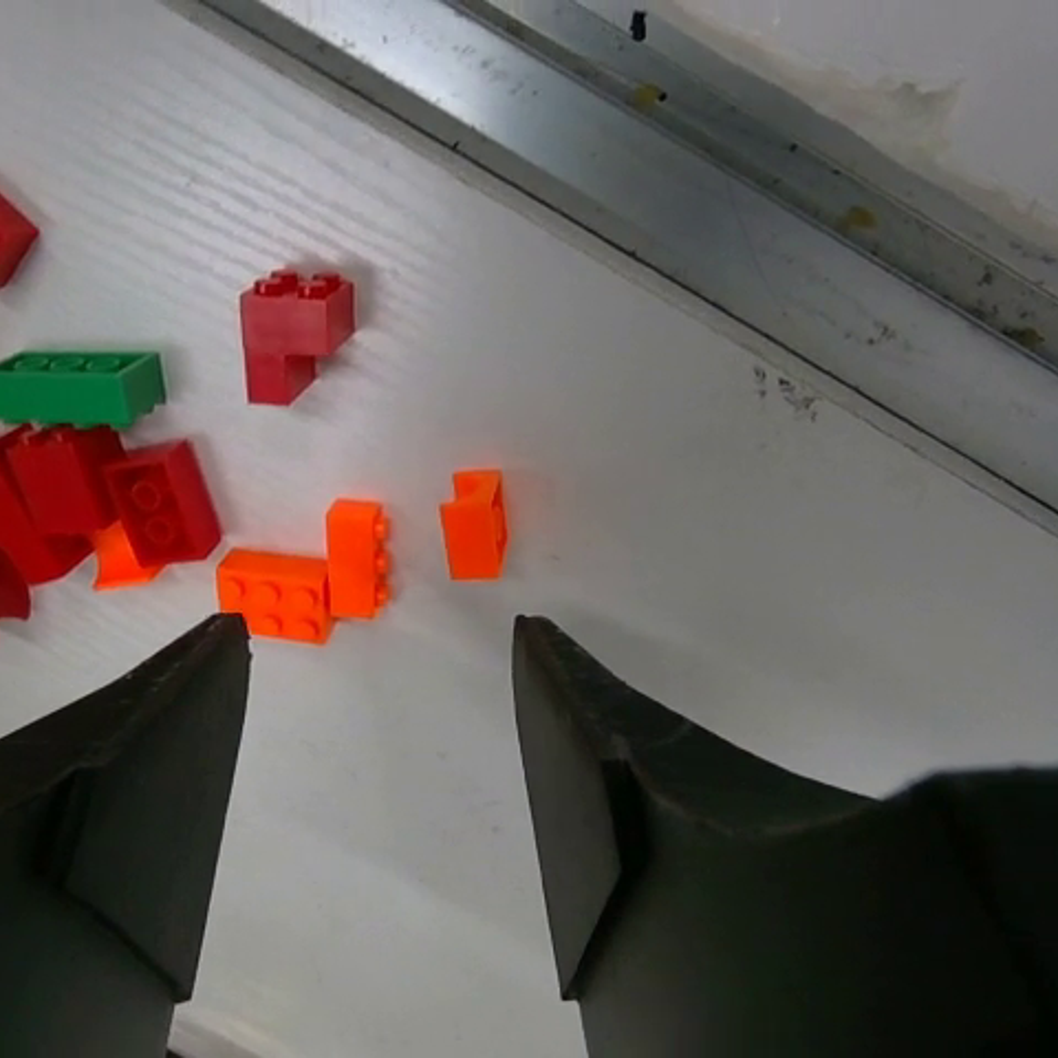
Query: Jaw opening for the small orange brick at 276,589? (in mm)
Result: approx. 23 millimeters
